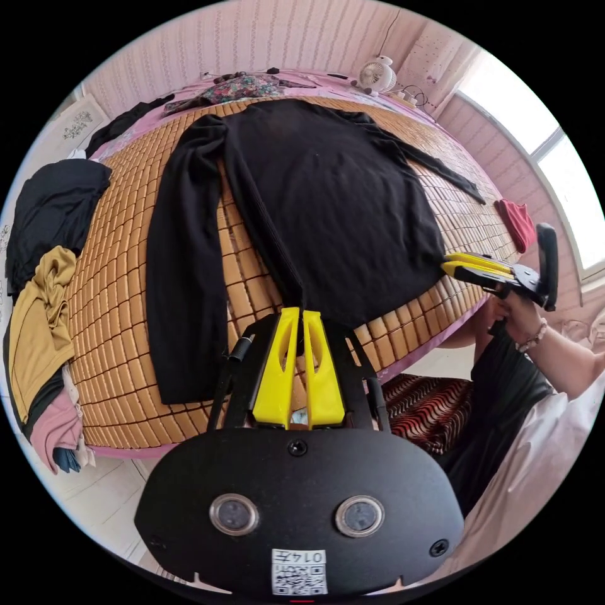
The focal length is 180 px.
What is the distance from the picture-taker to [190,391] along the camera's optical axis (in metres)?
0.163

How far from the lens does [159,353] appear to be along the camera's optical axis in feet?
0.540

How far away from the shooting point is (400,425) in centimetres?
31.0

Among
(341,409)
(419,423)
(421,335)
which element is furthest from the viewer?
(419,423)

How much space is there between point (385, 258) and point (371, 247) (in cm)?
2.4

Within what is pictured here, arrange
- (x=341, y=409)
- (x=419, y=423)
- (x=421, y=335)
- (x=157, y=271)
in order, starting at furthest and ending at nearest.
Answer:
(x=419, y=423)
(x=421, y=335)
(x=157, y=271)
(x=341, y=409)

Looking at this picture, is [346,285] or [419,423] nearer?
[346,285]

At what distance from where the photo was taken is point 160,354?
16.5cm

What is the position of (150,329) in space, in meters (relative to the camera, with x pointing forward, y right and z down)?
(0.167, -0.189, 0.026)

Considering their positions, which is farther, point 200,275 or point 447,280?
point 447,280

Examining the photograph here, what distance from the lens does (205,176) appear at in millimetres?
205

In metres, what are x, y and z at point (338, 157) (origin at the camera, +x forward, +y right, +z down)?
(0.259, 0.063, -0.286)

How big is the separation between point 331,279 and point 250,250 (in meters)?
0.104

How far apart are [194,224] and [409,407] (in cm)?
57.0

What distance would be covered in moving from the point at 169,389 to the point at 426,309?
0.358 m

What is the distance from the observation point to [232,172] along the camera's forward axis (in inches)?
8.34

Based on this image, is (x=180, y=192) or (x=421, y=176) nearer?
(x=180, y=192)

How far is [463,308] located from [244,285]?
0.357 metres

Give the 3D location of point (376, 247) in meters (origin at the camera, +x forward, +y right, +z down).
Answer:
(0.225, 0.099, -0.083)

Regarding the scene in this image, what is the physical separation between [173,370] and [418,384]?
1.905ft

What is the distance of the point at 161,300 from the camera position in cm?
17.4

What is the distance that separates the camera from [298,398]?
18.3 centimetres

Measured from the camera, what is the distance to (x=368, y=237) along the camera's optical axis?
0.226 m
